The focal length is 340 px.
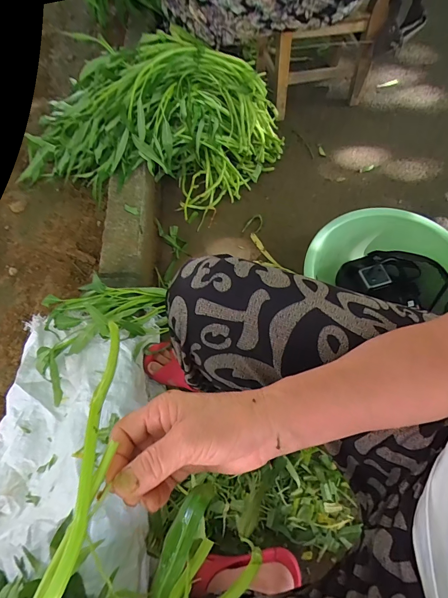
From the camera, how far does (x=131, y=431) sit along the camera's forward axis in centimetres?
25.8

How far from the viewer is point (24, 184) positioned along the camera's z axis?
1099 millimetres

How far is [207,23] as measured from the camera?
921 mm

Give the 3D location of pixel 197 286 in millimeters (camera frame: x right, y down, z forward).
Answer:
(-26, -12, 330)

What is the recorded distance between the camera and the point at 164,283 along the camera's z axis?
91.8 centimetres

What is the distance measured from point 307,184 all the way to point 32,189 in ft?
2.938

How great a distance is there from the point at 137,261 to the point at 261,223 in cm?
42.5

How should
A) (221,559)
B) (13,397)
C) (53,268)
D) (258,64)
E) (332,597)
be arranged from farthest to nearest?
1. (258,64)
2. (53,268)
3. (13,397)
4. (221,559)
5. (332,597)

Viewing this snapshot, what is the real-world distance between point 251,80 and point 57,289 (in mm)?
815

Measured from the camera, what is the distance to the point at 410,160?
120.9 cm

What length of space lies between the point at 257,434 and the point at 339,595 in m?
0.176

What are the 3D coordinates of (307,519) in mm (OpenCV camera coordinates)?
(157, 414, 644)

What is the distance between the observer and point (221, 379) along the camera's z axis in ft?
1.172

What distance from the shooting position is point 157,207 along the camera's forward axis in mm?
1032

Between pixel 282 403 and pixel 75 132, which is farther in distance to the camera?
pixel 75 132

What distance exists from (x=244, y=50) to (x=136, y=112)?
3.748 ft

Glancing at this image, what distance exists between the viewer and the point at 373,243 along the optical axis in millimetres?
889

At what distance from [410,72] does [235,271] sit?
211.7 cm

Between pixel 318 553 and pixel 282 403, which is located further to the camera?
pixel 318 553

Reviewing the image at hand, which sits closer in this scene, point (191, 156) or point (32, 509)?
point (32, 509)

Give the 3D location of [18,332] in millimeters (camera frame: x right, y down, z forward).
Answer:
(-505, 82, 842)

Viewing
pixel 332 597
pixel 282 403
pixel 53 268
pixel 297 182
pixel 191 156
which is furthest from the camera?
pixel 297 182

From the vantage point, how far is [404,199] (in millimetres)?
1089
